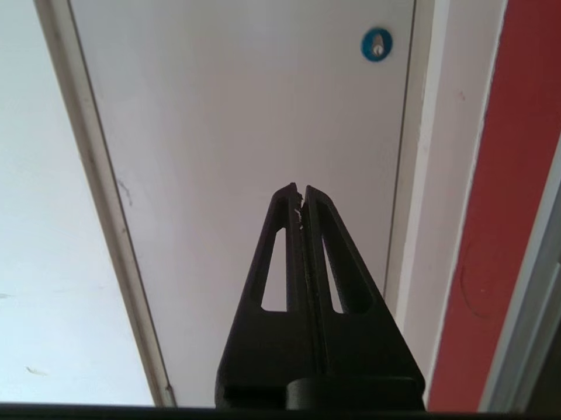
### Please report the distance between the lens and point (108, 175). Say it as you would aloud.
sixty-five centimetres

### Please report the distance between the lens and point (455, 323). Say it as you would aloud.
seventy-eight centimetres

### Please report the distance between the lens and point (469, 295). Say it as you would aloud.
seventy-two centimetres

### Please report the distance between the lens and point (151, 235). Say it as you would aloud.
seventy-one centimetres

### Please report the distance between the lens and point (283, 53). Say it as you would aloud.
sixty centimetres

### Please report the distance between the lens and point (5, 70). Say it as you would aloud.
fifty-three centimetres

### Work out how far point (514, 86) is from the camera's viewpoint. Say it as you would aloud.
fifty-six centimetres

